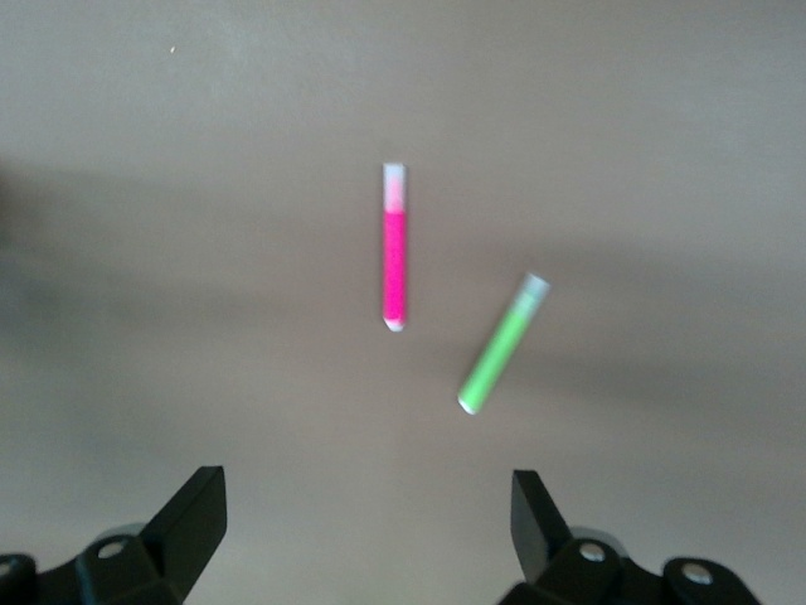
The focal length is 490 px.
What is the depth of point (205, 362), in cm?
43.8
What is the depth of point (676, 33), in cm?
33.7
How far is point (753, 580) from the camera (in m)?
0.477
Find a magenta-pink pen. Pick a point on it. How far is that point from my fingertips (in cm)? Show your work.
Where the fingertips would meet: at (374, 482), depth ≈ 16.4 cm
Magenta-pink pen: at (393, 170), depth ≈ 37.2 cm
Forward = object depth - fingertip depth = 37.2 - 16.4 = 20.8 cm
Right of the fingertips ≈ 0.1 cm
Down from the fingertips ≈ -16.2 cm
Total distance = √(forward² + right² + down²) = √(20.8² + 0.1² + (-16.2)²) = 26.4 cm
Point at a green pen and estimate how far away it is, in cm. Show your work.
Location: (516, 320)
Edge pixels: (465, 409), (540, 278)
Size in pixels = √((540 - 465)² + (409 - 278)²) = 151 px
Real size ≈ 13.2 cm
Depth = focal length · real size / size in pixels = 490 · 13.2 / 151 = 42.8 cm
